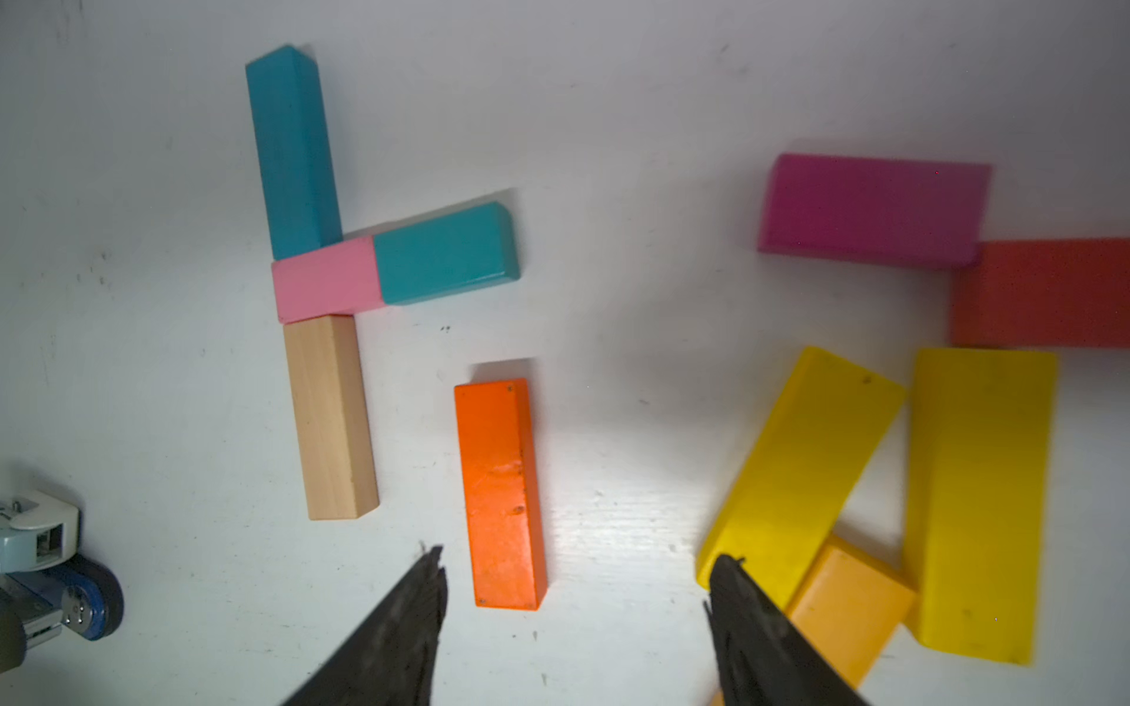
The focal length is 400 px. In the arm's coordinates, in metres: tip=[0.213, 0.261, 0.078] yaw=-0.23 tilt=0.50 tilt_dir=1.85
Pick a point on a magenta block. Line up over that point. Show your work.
Magenta block: pixel (884, 212)
Spot straight below the gripper: (621, 478)
Gap right in the image ≈ 0.084 m
Gap up in the image ≈ 0.092 m
Image right, in the arm's axes = (cos(yaw), sin(yaw)) = (cos(-0.23), sin(-0.23)) = (0.974, -0.228)
Image up, in the arm's axes = (-sin(yaw), cos(yaw)) = (0.228, 0.974)
Move = gap right × image right + gap up × image up = 0.084 × (0.974, -0.228) + 0.092 × (0.228, 0.974) = (0.103, 0.070) m
New position = tip + move = (0.213, 0.261) + (0.103, 0.070) = (0.316, 0.331) m
Distance to move = √(0.103² + 0.070²) = 0.125 m
Lined up already (within 0.02 m)? 0.125 ≥ 0.02, so no
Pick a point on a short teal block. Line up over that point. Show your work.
Short teal block: pixel (445, 256)
Spot straight below the gripper: (621, 478)
Gap right in the image ≈ -0.071 m
Gap up in the image ≈ 0.086 m
Image right, in the arm's axes = (cos(yaw), sin(yaw)) = (cos(-0.23), sin(-0.23)) = (0.974, -0.228)
Image up, in the arm's axes = (-sin(yaw), cos(yaw)) = (0.228, 0.974)
Move = gap right × image right + gap up × image up = -0.071 × (0.974, -0.228) + 0.086 × (0.228, 0.974) = (-0.050, 0.100) m
New position = tip + move = (0.213, 0.261) + (-0.050, 0.100) = (0.163, 0.361) m
Distance to move = √((-0.050)² + 0.100²) = 0.112 m
Lined up already (within 0.02 m)? 0.112 ≥ 0.02, so no
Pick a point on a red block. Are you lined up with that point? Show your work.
Red block: pixel (1010, 290)
Spot straight below the gripper: (621, 478)
Gap right in the image ≈ 0.118 m
Gap up in the image ≈ 0.069 m
Image right, in the arm's axes = (cos(yaw), sin(yaw)) = (cos(-0.23), sin(-0.23)) = (0.974, -0.228)
Image up, in the arm's axes = (-sin(yaw), cos(yaw)) = (0.228, 0.974)
Move = gap right × image right + gap up × image up = 0.118 × (0.974, -0.228) + 0.069 × (0.228, 0.974) = (0.131, 0.040) m
New position = tip + move = (0.213, 0.261) + (0.131, 0.040) = (0.344, 0.301) m
Distance to move = √(0.131² + 0.040²) = 0.137 m
Lined up (within 0.02 m)? 0.137 ≥ 0.02, so no
